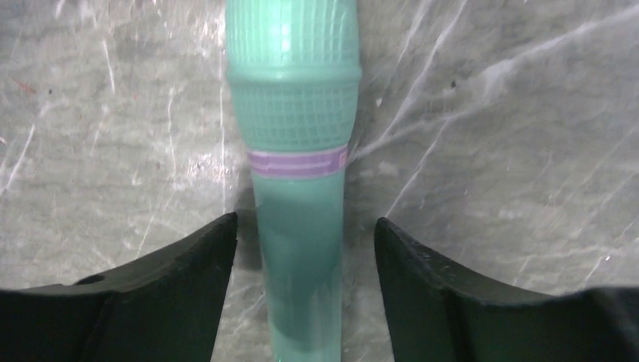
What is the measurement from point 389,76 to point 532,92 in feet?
0.197

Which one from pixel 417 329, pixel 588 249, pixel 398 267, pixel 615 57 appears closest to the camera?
pixel 417 329

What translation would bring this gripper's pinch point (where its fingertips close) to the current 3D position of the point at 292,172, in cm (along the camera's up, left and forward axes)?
(2.1, 0.2, -4.4)

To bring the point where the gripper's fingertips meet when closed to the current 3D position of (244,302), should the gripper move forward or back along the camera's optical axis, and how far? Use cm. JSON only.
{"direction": "forward", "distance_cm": 1.9}

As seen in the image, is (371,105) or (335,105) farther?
(371,105)

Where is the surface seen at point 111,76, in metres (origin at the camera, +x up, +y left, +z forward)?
(0.045, 0.088, 0.136)

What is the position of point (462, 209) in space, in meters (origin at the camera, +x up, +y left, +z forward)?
(-0.012, -0.066, 0.150)

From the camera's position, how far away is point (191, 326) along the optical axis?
0.314 ft

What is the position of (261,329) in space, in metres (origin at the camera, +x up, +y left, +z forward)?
(-0.078, 0.030, 0.173)

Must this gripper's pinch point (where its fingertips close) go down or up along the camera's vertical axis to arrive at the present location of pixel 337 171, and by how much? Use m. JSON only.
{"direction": "up", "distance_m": 0.021}

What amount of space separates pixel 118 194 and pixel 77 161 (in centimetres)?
2.3

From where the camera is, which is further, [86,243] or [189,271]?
[86,243]

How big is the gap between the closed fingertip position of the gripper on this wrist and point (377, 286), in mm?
52

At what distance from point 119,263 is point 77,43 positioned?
4.06 inches

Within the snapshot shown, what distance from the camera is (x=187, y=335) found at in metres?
0.092

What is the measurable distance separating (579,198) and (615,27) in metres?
0.071

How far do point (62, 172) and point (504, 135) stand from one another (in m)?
0.200

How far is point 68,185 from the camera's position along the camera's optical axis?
15.2 centimetres

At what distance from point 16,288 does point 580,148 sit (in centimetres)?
29.0

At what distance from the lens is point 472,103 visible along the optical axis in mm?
136

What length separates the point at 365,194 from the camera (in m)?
0.149

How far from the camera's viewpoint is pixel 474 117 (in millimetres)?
137

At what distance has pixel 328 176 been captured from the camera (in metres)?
0.109

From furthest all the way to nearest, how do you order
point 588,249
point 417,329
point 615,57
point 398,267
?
1. point 588,249
2. point 615,57
3. point 398,267
4. point 417,329

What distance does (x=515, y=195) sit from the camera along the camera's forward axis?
14.7cm

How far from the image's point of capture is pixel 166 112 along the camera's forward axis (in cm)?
14.0

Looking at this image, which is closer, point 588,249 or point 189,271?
point 189,271
